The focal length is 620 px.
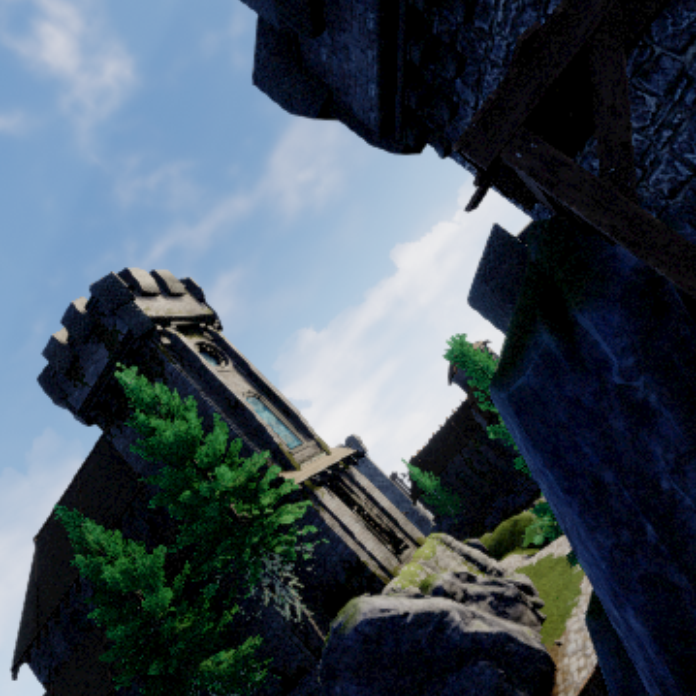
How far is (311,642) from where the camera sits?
83.2 ft

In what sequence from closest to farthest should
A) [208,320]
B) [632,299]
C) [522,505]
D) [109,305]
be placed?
[632,299], [109,305], [208,320], [522,505]

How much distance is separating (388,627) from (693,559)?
656 inches

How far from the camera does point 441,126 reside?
35.8 ft

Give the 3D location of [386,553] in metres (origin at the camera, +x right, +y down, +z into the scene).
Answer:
(1.67, 9.27, 28.31)

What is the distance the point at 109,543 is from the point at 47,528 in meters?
17.7

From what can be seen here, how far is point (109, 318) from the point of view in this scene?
3069 cm

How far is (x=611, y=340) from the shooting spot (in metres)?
6.57

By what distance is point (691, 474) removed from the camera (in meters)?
6.18

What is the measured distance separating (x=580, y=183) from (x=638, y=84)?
3.05 metres

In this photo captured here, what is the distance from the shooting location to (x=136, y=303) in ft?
102

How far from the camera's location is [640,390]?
20.8 feet

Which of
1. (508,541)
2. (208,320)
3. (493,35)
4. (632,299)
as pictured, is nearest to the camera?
(632,299)

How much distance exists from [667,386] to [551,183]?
251 centimetres

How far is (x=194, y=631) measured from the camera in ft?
76.3

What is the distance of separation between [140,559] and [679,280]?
74.5ft

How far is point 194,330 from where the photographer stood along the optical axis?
111 feet

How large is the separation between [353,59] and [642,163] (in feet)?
16.4

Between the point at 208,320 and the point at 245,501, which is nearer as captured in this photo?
the point at 245,501

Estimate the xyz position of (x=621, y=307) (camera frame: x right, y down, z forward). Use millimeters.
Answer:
(2843, -430, 6617)

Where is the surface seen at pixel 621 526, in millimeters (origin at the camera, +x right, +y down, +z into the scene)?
(2900, 1903, 6801)

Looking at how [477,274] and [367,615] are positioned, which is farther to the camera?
[367,615]

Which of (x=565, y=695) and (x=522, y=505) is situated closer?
(x=565, y=695)
